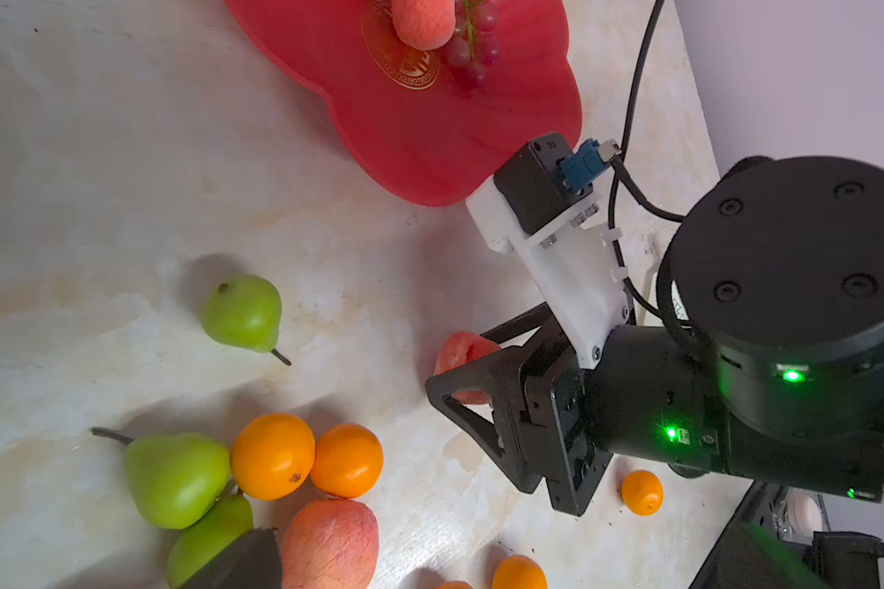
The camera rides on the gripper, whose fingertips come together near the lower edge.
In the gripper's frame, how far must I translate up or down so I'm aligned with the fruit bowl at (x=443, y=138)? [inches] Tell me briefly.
Move 1.2 inches up.
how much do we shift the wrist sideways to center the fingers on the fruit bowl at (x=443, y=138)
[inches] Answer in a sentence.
Centering the tool tip on the fruit bowl at (x=443, y=138) calls for a sideways translation of 1.3 inches to the left.
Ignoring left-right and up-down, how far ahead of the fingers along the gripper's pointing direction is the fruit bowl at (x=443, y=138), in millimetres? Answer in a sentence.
The remaining forward travel before the fingers are even with the fruit bowl at (x=443, y=138) is 267 millimetres.
